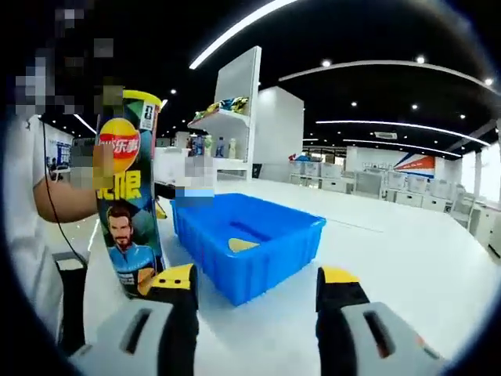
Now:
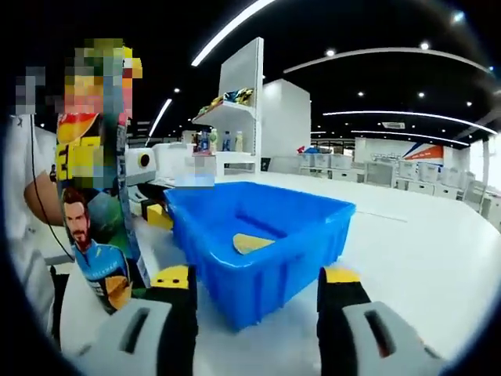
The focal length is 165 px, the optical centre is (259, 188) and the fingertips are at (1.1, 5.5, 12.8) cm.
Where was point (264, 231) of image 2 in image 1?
[252, 236]
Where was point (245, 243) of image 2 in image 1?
[237, 245]
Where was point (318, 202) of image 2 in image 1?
[296, 215]
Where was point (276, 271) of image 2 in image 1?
[262, 265]
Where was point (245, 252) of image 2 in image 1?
[237, 251]
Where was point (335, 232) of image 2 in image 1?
[308, 239]
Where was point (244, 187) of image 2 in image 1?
[237, 198]
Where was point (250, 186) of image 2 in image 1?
[242, 197]
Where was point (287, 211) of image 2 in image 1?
[275, 221]
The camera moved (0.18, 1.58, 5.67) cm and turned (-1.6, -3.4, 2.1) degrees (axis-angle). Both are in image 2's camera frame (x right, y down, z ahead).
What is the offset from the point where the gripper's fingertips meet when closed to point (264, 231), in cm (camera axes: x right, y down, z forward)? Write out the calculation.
In image 1: (252, 236)
Lens distortion: small
Without the rotation = (252, 236) rotated by (1.6, 3.4, -2.1) degrees = (263, 231)
Shift in x = 263 − 264 = -1 px, too small to triangulate
Estimated depth ≈ 26.5 cm
Right of the camera = (x − centre x) × depth / focal length = (264 − 259) × 26.5 / 165 = 0.8 cm
Down from the camera = (y − centre y) × depth / focal length = (231 − 188) × 26.5 / 165 = 6.9 cm
Offset = (right, down, depth) − fingertips = (0.8, 6.9, 26.5) − (1.1, 5.5, 12.8) = (-0.3, 1.4, 13.7) cm
Between the fingers? no
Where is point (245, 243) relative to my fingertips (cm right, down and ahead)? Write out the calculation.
In image 1: (237, 245)
Lens distortion: small
Without the rotation = (237, 245) rotated by (1.6, 3.4, -2.1) degrees = (249, 240)
Shift in x = 249 − 245 = 4 px, too small to triangulate
Estimated depth ≈ 20.2 cm
Right of the camera ≈ -1.7 cm
Down from the camera ≈ 6.9 cm
Offset = (right, down, depth) − fingertips = (-1.7, 6.9, 20.2) − (1.1, 5.5, 12.8) = (-2.8, 1.4, 7.4) cm
Between the fingers? no
